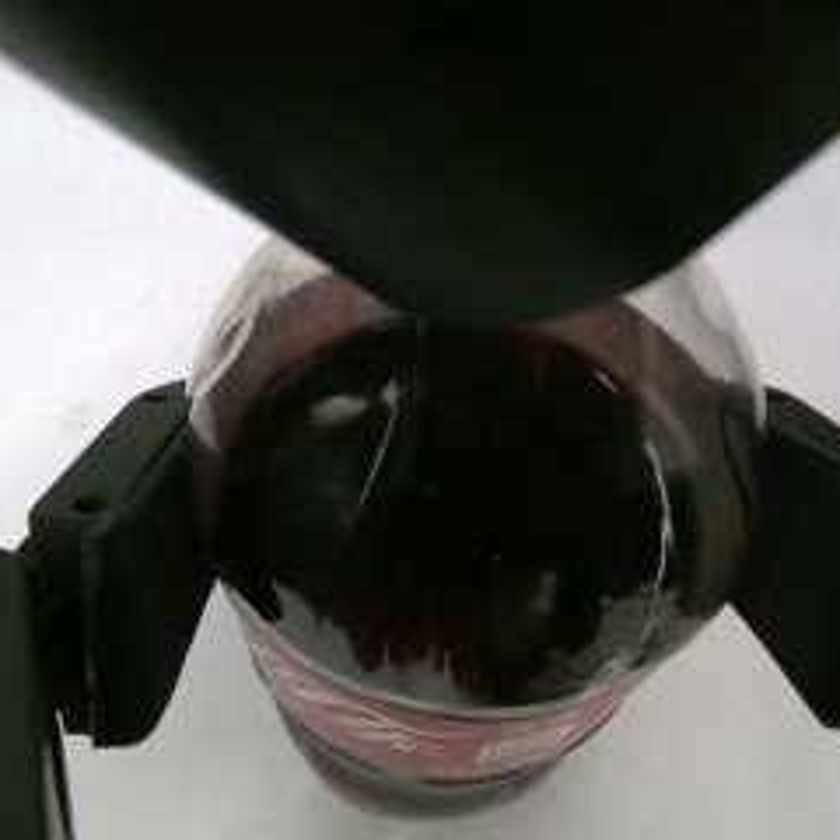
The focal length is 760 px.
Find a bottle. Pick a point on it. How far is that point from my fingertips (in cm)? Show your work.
Where the fingertips would meet: pixel (467, 470), depth ≈ 11.4 cm
Bottle: pixel (477, 488), depth ≈ 7.0 cm
Ahead = object depth − fingertip depth = 7.0 − 11.4 = -4.4 cm
Right of the fingertips ≈ -0.3 cm
Down from the fingertips ≈ -0.1 cm
Total distance = √(ahead² + right² + down²) = √((-4.4)² + (-0.3)² + (-0.1)²) = 4.4 cm
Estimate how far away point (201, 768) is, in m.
0.188
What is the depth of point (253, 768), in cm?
18.8
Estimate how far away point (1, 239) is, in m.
0.279
